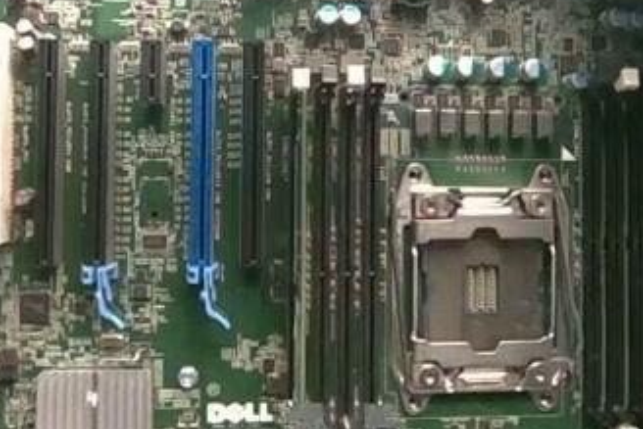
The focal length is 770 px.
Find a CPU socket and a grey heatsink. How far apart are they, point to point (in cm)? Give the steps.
CPU socket: pixel (483, 269), depth ≈ 32.8 cm
Grey heatsink: pixel (124, 390), depth ≈ 31.1 cm
Difference in the image plane ≈ 15.6 cm
Depth difference = 32.8 - 31.1 = 1.7 cm
Distance = sqrt(difference in the image plane^2 + depth difference^2) = sqrt(15.6^2 + 1.7^2) = 15.7 cm
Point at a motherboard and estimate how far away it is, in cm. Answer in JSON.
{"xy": [247, 185], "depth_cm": 32.1}
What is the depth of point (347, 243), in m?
0.324
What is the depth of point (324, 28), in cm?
32.9
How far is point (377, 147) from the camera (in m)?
0.325
